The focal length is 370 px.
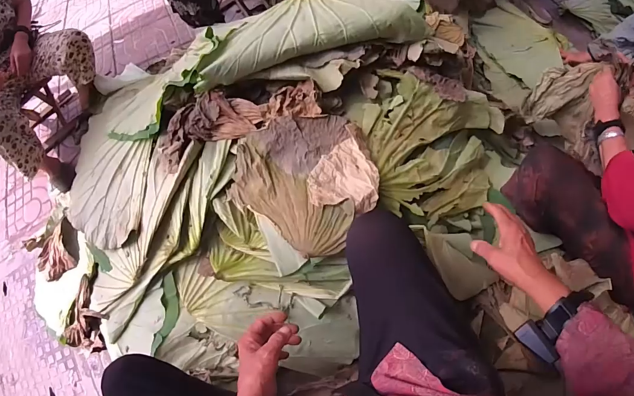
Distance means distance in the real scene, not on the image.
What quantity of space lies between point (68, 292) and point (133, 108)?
1.829 feet

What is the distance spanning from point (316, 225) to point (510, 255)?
0.319 m

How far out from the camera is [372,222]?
0.512m

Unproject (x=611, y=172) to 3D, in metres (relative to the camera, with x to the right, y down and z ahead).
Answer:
(0.543, -0.043, 0.525)

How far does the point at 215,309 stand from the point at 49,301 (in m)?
0.587

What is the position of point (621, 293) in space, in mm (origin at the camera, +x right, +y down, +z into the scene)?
(636, 212, 566)

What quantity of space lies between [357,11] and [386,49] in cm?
11.0

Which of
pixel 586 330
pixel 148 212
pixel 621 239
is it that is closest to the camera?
pixel 586 330

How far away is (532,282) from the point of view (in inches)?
15.84

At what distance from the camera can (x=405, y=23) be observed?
2.261 feet

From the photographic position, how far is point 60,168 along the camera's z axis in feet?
3.292

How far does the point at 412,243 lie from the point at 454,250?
18.9cm

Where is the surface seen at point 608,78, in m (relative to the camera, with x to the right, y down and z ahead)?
(0.613, -0.250, 0.571)

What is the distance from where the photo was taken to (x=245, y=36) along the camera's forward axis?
73.6cm

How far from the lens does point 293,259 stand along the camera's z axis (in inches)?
25.56

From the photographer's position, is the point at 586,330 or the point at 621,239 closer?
the point at 586,330

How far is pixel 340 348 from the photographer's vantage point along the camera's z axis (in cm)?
74.3

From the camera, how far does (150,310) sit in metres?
0.755

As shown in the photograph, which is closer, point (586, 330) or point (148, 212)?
point (586, 330)

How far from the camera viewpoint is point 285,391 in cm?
76.7

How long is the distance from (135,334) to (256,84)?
25.47 inches

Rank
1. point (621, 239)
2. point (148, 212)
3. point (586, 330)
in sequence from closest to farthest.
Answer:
1. point (586, 330)
2. point (621, 239)
3. point (148, 212)
